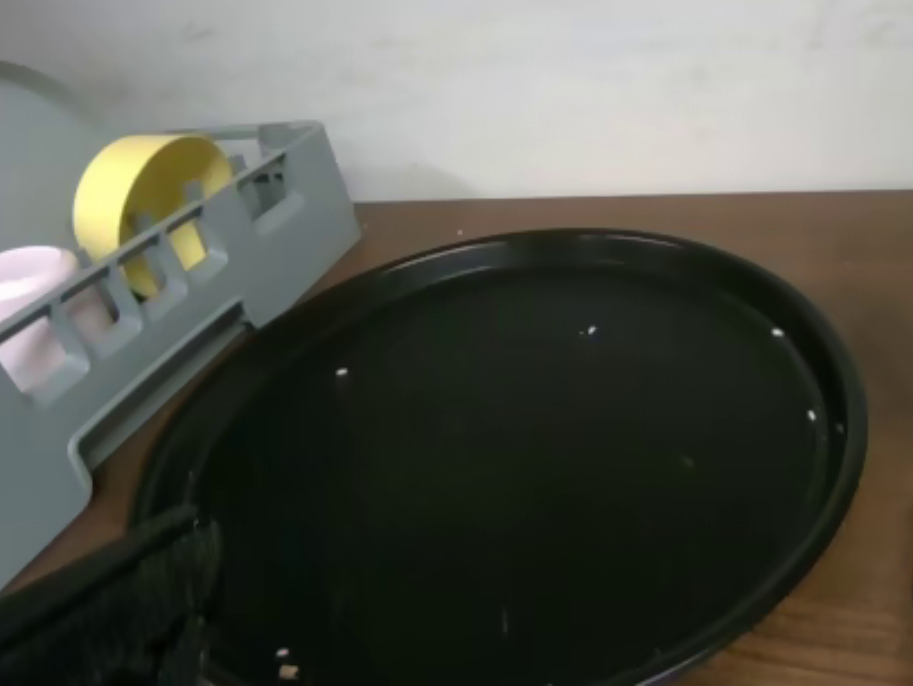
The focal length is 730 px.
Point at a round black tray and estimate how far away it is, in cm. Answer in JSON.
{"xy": [517, 459], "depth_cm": 35.9}
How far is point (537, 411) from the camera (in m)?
0.391
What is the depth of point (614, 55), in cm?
58.9
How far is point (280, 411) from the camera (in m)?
0.418
